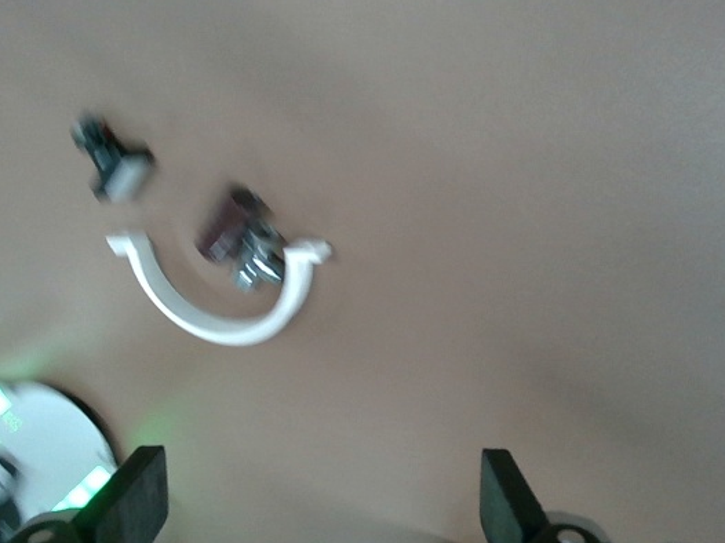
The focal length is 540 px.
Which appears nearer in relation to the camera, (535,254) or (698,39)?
(698,39)

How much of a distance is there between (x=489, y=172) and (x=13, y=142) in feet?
1.37

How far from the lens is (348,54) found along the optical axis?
361 mm

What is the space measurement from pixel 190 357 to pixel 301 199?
212 millimetres

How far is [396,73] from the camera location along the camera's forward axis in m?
0.36

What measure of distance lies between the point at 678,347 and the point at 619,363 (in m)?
0.04

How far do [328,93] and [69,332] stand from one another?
0.39m

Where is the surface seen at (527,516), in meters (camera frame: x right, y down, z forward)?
(0.036, 0.054, 0.117)

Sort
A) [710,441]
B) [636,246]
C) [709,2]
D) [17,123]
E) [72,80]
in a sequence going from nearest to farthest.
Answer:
[709,2], [636,246], [710,441], [72,80], [17,123]

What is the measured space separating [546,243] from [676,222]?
80 mm

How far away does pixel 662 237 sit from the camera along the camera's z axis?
1.150 ft

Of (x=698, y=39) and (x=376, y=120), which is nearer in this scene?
(x=698, y=39)

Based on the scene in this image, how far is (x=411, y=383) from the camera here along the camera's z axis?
0.46 m

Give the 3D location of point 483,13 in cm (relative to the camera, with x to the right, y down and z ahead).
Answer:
(7.4, -15.8, 32.7)

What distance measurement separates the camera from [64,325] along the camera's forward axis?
0.55m

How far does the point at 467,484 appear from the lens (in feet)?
1.59

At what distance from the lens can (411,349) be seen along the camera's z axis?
17.41 inches

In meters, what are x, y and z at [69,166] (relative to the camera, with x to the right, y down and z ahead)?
(-0.258, -0.093, 0.466)

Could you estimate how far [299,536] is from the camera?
58.5cm

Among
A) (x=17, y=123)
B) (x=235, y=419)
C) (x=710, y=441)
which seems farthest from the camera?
(x=235, y=419)

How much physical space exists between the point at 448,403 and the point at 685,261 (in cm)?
21.0

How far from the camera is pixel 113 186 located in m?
0.43

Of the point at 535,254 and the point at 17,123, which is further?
the point at 17,123
